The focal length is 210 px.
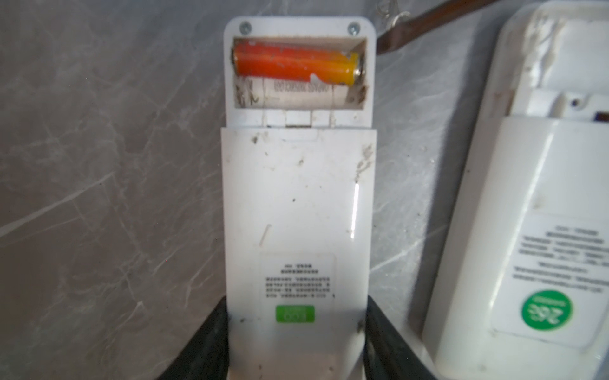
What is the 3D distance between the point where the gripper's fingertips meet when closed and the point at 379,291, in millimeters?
39

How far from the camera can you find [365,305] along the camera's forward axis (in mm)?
81

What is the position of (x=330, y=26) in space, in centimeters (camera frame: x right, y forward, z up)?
(1.1, 7.2, 5.1)

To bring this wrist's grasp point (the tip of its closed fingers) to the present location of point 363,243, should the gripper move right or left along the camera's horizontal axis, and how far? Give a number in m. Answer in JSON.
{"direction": "right", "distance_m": 0.025}

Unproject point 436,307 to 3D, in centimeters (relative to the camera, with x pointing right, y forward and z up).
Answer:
(5.9, 8.9, -4.7)

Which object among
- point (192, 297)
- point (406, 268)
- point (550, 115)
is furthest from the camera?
point (192, 297)

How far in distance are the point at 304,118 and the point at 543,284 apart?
0.313 ft

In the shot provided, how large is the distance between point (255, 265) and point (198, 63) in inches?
3.33

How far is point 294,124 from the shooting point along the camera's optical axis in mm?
76

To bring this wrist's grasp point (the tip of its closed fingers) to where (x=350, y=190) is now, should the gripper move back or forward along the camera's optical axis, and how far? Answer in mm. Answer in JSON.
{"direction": "back", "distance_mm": 19}

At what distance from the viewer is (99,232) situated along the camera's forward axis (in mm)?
118

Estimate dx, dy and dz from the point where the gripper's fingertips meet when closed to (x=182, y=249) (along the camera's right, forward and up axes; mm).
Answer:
(-59, 17, 20)

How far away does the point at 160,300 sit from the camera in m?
0.119

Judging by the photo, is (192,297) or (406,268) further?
(192,297)

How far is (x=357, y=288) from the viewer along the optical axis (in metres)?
0.080

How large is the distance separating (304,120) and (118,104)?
95mm

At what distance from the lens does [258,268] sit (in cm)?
7.9

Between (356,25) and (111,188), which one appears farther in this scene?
(111,188)

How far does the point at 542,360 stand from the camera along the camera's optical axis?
0.246 ft

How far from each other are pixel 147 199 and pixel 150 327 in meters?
0.072

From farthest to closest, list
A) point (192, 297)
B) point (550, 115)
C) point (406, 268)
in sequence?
1. point (192, 297)
2. point (406, 268)
3. point (550, 115)

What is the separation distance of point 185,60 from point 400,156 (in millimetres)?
101

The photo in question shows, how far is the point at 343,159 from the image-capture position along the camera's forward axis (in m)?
0.074

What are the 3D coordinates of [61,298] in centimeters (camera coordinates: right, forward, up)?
(-14.6, 13.1, -6.5)

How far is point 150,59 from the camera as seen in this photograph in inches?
3.82

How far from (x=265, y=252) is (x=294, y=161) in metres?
0.033
